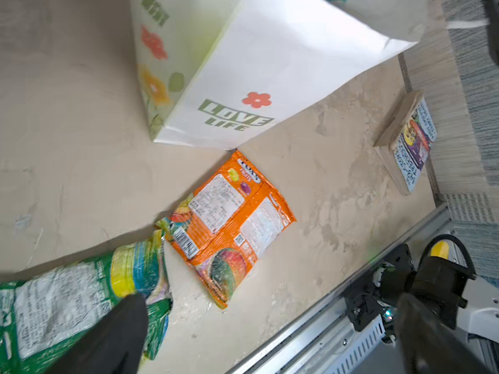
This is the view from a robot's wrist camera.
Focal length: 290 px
In the eye-in-hand camera, how far vertically is the green packet from the gripper's approach line? Measure in centimeters. Count up as positive.

-15.4

Report the horizontal and vertical correction that brings the gripper in line with the bag at (247, 48). Measure in centimeters. Positive means right and up.

(-1.2, 5.7)

How far does the hand have to reach forward to get level with the bag at (247, 48)? Measure in centimeters.

13.8

With respect to the gripper, is the green packet located on the left or on the right?

left

